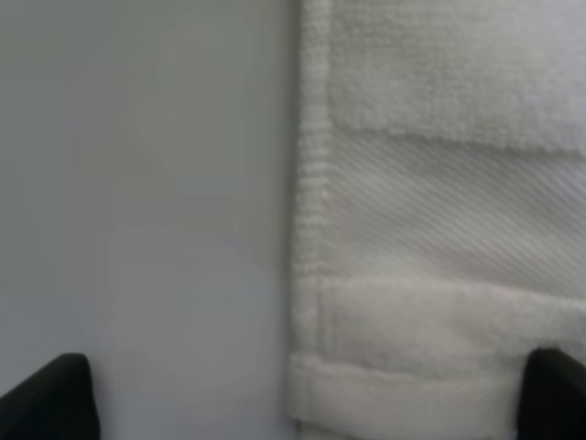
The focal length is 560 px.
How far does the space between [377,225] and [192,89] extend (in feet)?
0.132

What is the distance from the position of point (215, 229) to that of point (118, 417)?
5.2cm

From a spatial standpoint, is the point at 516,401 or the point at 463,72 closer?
the point at 463,72

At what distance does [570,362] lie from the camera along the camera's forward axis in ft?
0.332

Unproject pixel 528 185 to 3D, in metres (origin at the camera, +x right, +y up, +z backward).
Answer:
(0.041, 0.006, -0.098)

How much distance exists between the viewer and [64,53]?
0.305 ft

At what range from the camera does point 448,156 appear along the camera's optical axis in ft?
0.314

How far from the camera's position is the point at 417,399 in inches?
4.50

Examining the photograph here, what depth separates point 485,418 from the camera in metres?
0.116

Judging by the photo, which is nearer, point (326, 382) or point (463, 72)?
point (463, 72)

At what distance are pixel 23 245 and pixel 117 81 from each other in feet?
0.126

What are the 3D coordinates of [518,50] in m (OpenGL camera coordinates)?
(0.035, 0.027, -0.088)

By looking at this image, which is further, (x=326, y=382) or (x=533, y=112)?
(x=326, y=382)

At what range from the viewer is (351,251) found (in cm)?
10.4

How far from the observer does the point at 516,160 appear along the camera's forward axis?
9.6 centimetres

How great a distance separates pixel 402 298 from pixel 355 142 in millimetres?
32

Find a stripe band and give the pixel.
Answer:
(457,211)

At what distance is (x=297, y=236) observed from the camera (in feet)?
0.340
